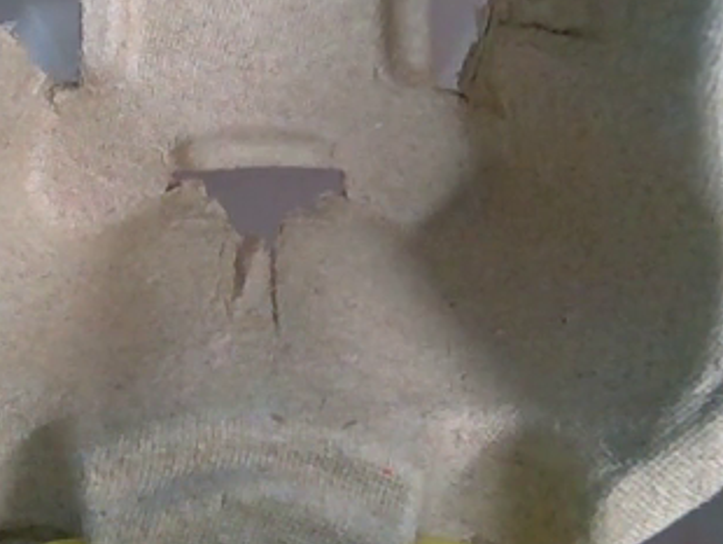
pixel (x=120, y=484)/pixel (x=148, y=243) farther from lens ... Pixel (x=148, y=243).
pixel (x=605, y=461) depth estimate ... 9cm.
farthest of pixel (x=579, y=461) and pixel (x=474, y=239) ... Pixel (x=474, y=239).
